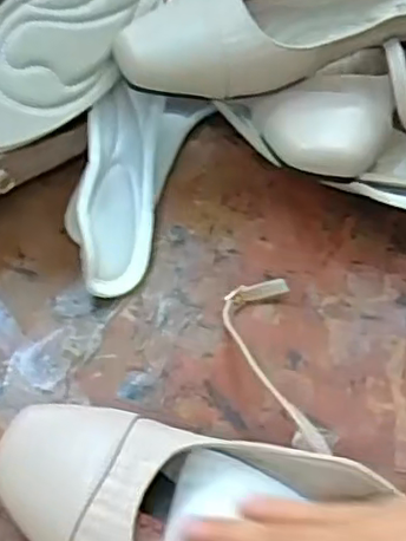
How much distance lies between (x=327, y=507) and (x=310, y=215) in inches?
8.14

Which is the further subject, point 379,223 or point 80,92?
point 379,223

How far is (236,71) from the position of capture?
1.428 ft

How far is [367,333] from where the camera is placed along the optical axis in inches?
17.02

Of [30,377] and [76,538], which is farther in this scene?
[30,377]

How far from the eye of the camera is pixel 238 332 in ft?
1.392

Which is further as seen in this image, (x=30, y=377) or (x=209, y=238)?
(x=209, y=238)

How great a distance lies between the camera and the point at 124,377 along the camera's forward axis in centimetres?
41.0

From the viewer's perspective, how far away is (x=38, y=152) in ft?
1.486

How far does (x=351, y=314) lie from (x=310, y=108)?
0.413ft

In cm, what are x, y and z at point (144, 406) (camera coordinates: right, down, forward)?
(-3.2, 7.5, 40.0)

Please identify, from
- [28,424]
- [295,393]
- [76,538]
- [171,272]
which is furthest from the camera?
[171,272]

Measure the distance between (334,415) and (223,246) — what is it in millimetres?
125

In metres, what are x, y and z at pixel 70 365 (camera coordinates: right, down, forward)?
(-0.076, 0.055, 0.415)

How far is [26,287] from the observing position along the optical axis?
1.460 feet

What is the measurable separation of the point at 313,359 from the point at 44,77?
9.02 inches

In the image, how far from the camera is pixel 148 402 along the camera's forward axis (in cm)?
40.1

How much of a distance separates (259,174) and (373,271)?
0.104 metres

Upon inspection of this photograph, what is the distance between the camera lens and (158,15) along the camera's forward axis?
1.482 feet

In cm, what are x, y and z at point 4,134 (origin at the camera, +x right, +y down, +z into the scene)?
(-11.3, -7.8, 40.3)

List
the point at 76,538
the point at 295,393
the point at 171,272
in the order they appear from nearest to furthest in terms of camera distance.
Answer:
the point at 76,538, the point at 295,393, the point at 171,272

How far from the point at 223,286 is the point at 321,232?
77mm

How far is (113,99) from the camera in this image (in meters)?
0.464
